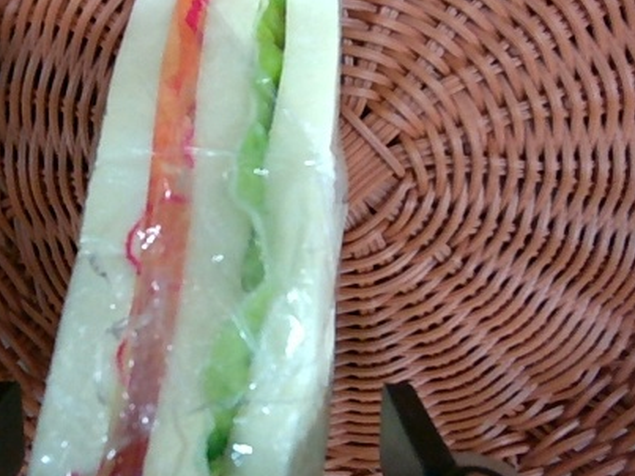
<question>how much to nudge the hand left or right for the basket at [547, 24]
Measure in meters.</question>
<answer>Right 0.094 m</answer>
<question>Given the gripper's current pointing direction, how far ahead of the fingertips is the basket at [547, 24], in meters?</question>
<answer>0.019 m</answer>
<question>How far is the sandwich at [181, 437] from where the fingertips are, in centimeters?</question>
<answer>5.2 cm</answer>
